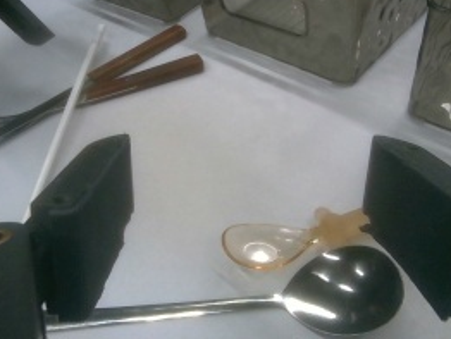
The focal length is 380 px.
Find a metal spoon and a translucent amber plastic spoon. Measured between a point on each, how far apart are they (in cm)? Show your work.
Metal spoon: pixel (339, 296), depth ~ 15.2 cm
Translucent amber plastic spoon: pixel (262, 246), depth ~ 19.3 cm
Difference in the image plane ~ 2.8 cm
Depth difference = 19.3 - 15.2 = 4.1 cm
Distance = sqrt(difference in the image plane**2 + depth difference**2) = sqrt(2.8**2 + 4.1**2) = 5.0 cm
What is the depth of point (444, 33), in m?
0.186
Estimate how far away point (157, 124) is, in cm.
27.6
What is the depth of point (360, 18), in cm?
22.8
